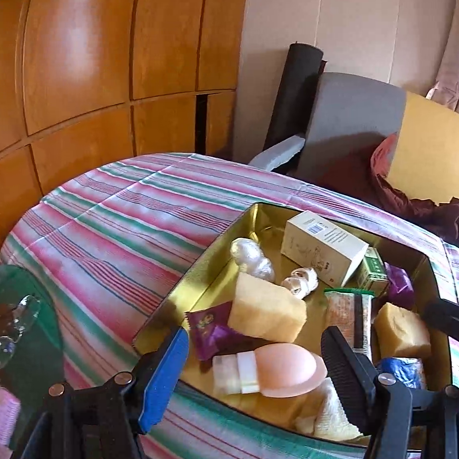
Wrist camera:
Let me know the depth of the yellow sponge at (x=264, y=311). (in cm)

Maybe 18.9 cm.

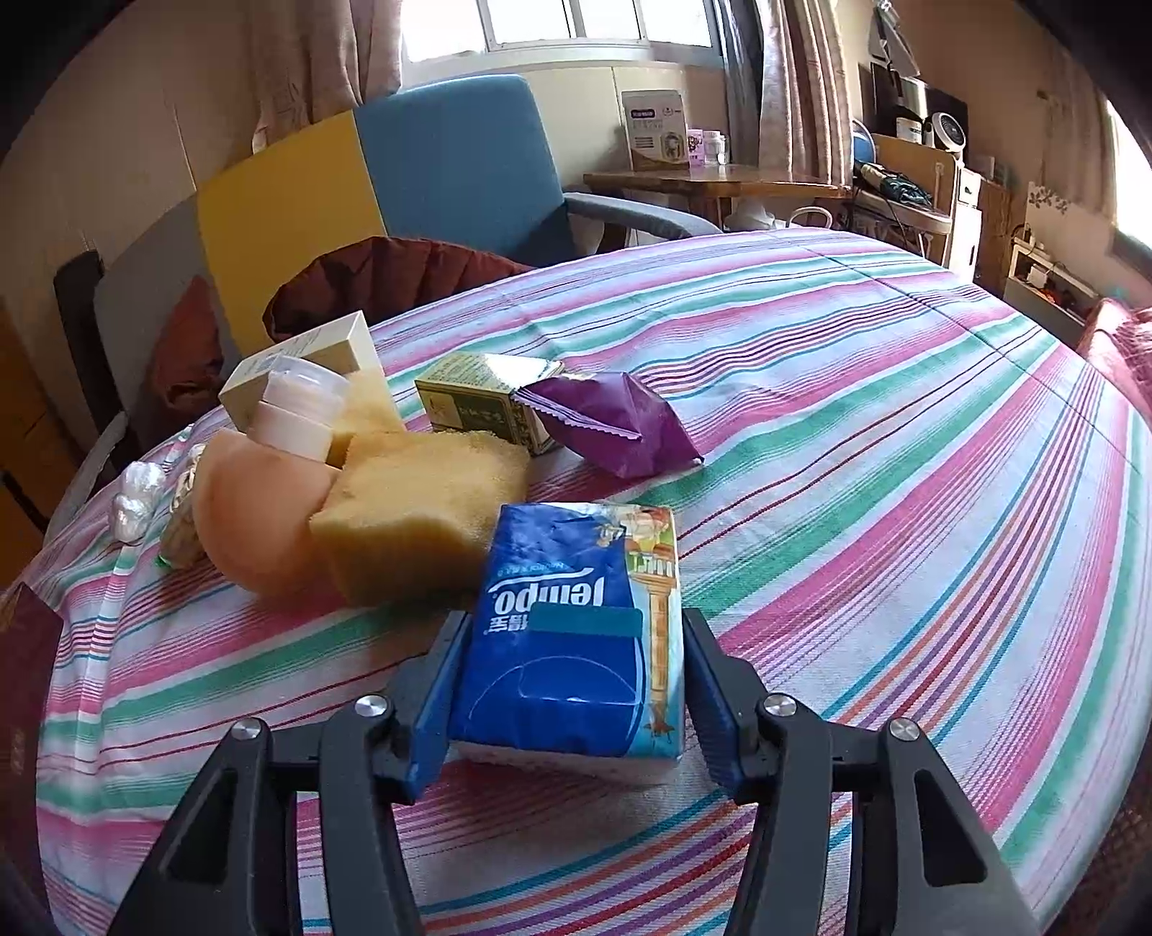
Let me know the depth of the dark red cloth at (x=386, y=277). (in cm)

Maybe 45.2 cm.

